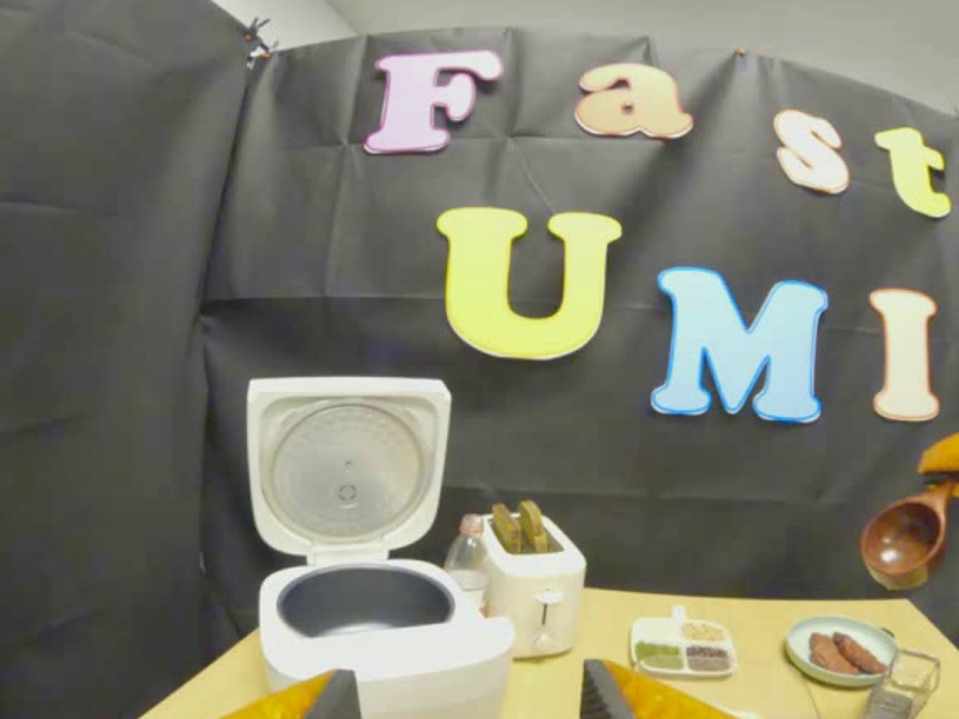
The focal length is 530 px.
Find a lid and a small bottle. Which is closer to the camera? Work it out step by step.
Lid: at (351, 434), depth ≈ 65.2 cm
Small bottle: at (469, 554), depth ≈ 72.4 cm
Compare the depths: 65.2 < 72.4
Closer: lid
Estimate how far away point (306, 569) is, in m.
0.650
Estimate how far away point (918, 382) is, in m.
0.828
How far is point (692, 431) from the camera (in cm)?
97.9
